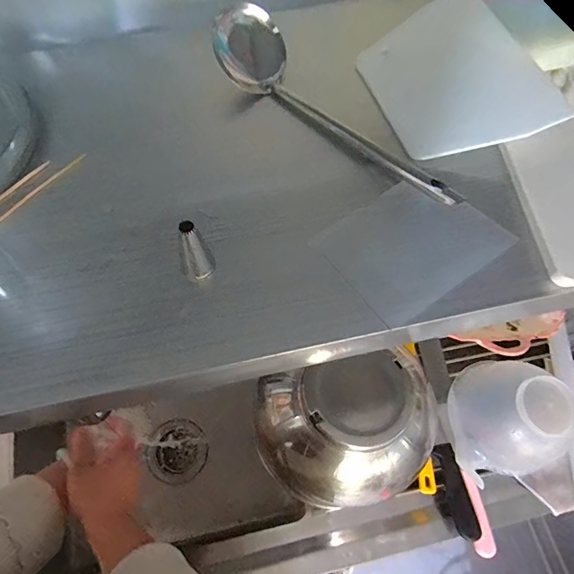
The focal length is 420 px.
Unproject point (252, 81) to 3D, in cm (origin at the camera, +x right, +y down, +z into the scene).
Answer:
(-2.4, -14.1, 29.7)

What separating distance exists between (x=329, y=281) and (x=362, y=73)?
170 mm

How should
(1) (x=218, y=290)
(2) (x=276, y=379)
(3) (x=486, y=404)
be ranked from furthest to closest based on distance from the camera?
(3) (x=486, y=404), (2) (x=276, y=379), (1) (x=218, y=290)

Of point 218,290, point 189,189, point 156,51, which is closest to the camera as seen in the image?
point 218,290

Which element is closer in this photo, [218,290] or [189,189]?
[218,290]

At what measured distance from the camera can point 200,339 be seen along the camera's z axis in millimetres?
219

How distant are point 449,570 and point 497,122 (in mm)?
1269

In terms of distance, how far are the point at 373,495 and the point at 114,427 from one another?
0.335 meters

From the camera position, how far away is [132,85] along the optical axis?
354mm

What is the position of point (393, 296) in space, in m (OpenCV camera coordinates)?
(0.058, 0.006, 0.233)

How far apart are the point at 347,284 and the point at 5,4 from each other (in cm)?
34.3

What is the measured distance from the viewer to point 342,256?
24.5 cm

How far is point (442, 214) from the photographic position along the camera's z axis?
0.852 ft

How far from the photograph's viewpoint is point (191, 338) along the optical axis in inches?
8.62

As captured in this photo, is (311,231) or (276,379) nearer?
(311,231)

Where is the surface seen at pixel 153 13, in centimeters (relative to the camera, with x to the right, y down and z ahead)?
(-11.2, -22.7, 35.6)

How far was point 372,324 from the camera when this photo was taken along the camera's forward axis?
0.735ft

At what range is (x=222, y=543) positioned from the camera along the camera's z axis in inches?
21.27

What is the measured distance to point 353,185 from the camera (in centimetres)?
26.7

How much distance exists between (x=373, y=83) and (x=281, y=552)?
1.784 feet

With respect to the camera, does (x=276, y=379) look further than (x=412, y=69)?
Yes

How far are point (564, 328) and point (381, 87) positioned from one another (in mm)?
538

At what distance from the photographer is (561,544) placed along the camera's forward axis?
109.9 centimetres
